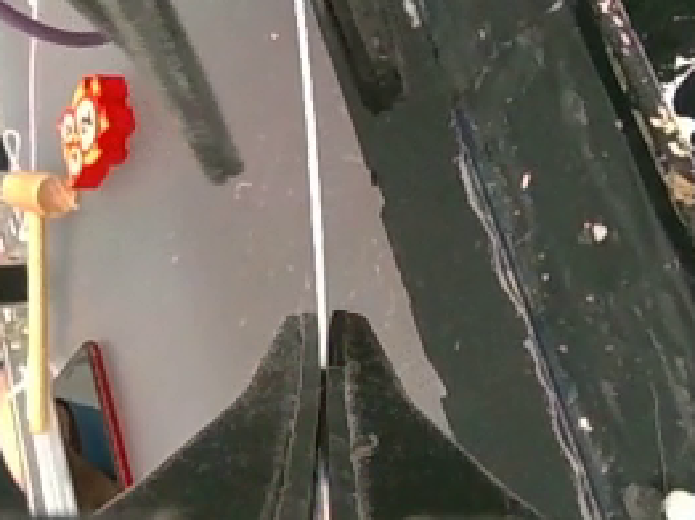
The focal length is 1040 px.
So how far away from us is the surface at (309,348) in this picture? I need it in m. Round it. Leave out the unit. 0.13
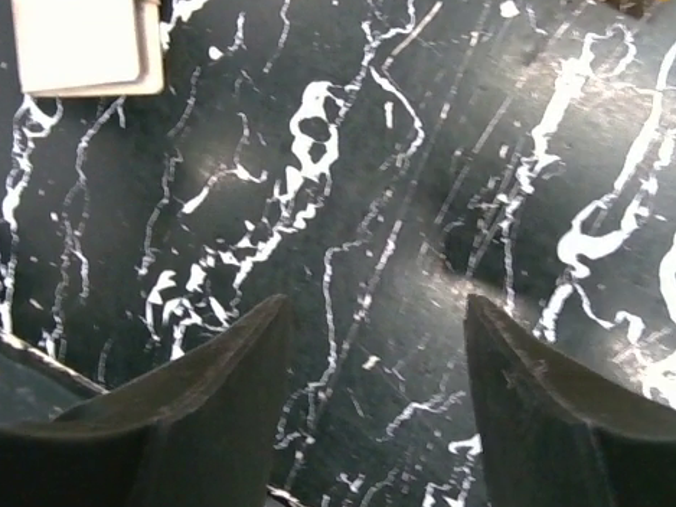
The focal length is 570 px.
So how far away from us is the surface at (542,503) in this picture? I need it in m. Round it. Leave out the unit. 0.07
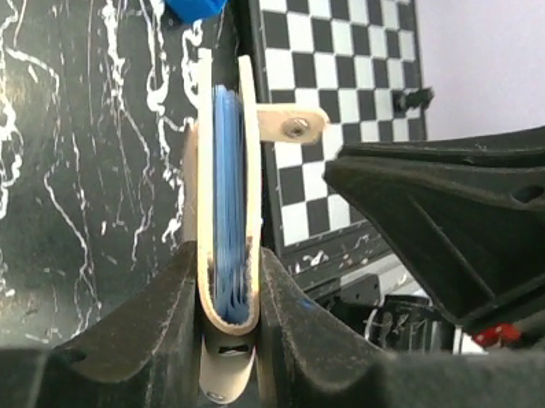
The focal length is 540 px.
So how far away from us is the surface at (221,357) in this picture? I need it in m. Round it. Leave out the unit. 0.12
